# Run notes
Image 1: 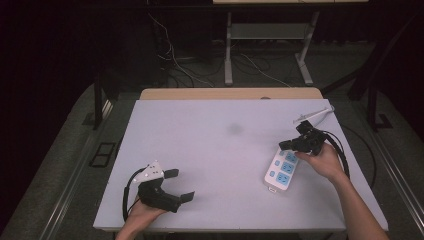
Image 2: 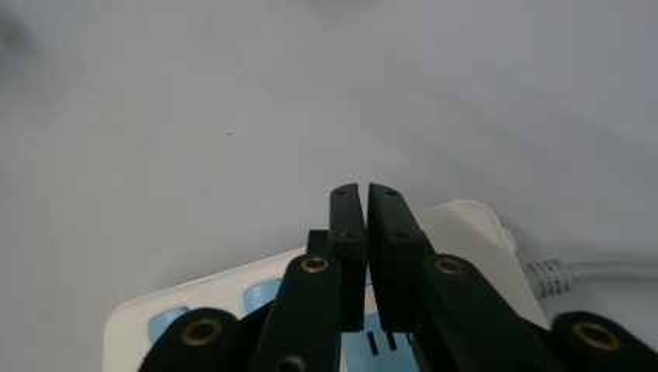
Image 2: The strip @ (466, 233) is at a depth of 12.4 centimeters.
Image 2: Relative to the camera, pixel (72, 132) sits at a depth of 23.1 centimeters.
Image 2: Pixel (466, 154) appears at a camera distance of 16.3 centimeters.
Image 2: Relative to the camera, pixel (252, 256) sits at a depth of 16.8 centimeters.
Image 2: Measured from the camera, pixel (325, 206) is 16.9 centimeters away.
